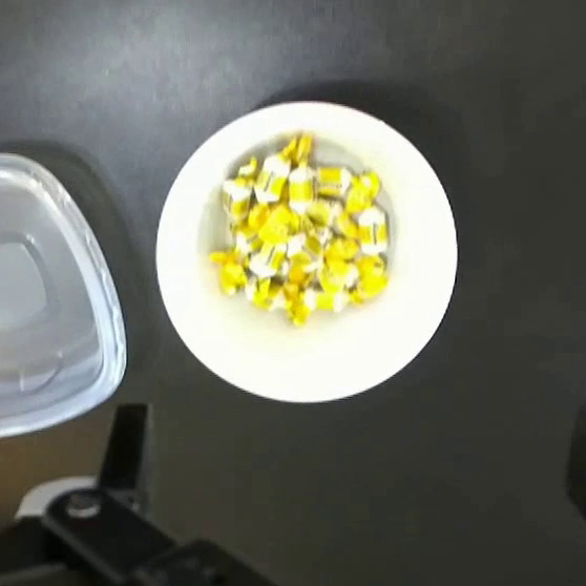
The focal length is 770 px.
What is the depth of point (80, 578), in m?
0.11
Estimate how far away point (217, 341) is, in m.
0.44
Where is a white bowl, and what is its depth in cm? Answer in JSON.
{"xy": [318, 362], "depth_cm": 45.7}
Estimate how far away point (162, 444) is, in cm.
56.2
